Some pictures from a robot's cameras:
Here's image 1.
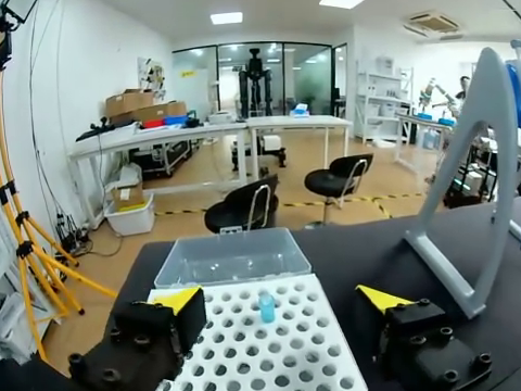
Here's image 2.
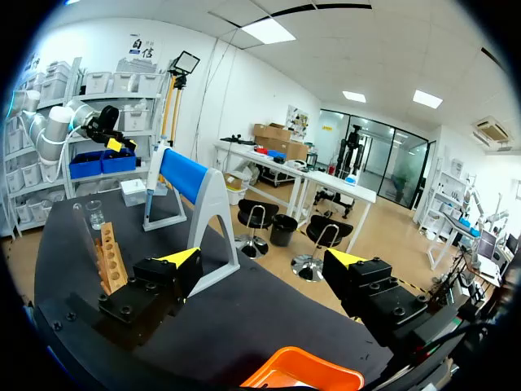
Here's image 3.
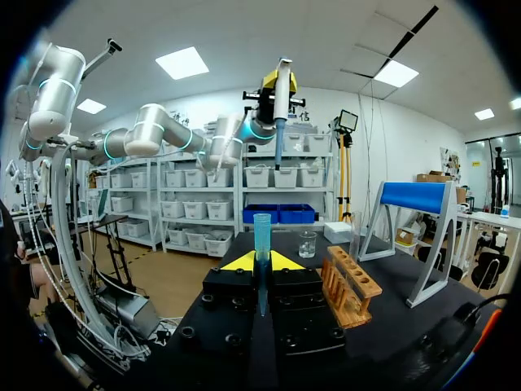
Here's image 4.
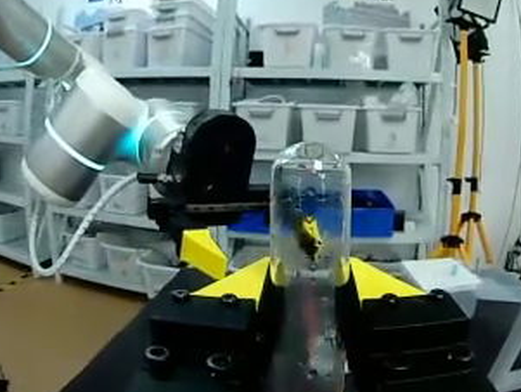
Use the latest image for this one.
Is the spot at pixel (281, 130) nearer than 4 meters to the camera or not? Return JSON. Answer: {"result": true}
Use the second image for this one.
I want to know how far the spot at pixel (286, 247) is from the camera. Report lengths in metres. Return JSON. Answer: {"result_m": 1.7}
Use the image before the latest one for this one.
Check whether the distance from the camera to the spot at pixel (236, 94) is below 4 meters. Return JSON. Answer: {"result": true}
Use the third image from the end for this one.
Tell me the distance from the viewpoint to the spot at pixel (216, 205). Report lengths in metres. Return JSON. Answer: {"result_m": 0.3}
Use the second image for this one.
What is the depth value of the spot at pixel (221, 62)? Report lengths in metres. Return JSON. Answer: {"result_m": 2.3}
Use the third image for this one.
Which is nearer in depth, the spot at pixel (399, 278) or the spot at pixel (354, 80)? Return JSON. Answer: {"result": "spot at pixel (399, 278)"}
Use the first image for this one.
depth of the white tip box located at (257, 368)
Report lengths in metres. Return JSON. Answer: {"result_m": 0.1}
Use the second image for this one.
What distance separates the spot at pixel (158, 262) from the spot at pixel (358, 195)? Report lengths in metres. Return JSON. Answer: {"result_m": 1.6}
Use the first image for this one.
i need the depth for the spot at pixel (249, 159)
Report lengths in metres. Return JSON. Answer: {"result_m": 3.3}
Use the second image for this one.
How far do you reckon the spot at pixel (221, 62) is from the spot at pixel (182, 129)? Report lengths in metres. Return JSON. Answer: {"result_m": 1.4}
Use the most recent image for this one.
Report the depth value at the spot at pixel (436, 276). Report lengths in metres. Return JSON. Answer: {"result_m": 0.5}
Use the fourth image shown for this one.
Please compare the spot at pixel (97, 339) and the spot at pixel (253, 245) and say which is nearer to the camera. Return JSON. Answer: {"result": "spot at pixel (97, 339)"}
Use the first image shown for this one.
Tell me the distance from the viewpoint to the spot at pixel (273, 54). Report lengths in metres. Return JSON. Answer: {"result_m": 4.9}
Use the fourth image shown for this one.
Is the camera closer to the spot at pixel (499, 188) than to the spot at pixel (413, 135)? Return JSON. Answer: {"result": false}
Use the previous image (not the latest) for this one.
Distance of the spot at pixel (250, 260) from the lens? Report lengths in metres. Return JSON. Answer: {"result_m": 0.1}
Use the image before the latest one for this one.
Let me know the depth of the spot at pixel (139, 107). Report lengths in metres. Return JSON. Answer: {"result_m": 2.6}
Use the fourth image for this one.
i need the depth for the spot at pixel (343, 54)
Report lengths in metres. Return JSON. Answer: {"result_m": 1.7}
